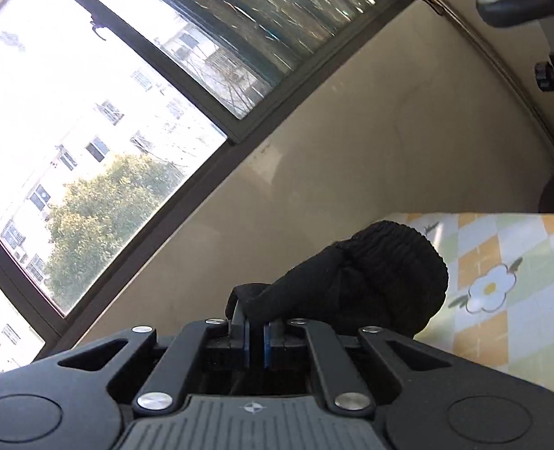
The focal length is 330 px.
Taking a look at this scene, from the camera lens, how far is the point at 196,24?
0.80m

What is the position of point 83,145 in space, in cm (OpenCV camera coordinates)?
(-50.7, -21.1, 76.5)

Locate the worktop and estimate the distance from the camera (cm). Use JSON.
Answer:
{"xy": [534, 285], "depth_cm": 21.3}

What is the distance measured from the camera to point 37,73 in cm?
71.8

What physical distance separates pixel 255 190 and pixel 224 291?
21.1cm

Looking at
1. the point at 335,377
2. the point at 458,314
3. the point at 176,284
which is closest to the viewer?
the point at 335,377

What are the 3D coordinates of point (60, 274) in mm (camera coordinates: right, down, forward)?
(-584, 138, 769)

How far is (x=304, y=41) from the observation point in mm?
839

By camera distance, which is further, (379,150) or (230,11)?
(230,11)

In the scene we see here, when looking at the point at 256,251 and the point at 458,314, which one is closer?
the point at 458,314

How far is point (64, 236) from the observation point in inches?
30.22

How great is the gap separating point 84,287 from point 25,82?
63.5 centimetres

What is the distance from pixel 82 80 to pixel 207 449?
3.205 feet

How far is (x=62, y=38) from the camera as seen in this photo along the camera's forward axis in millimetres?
720

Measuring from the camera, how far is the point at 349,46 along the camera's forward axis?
0.80 m

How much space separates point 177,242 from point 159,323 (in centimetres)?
17.6

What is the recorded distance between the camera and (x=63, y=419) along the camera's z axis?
0.04 m

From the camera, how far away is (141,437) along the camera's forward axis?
4.3 centimetres
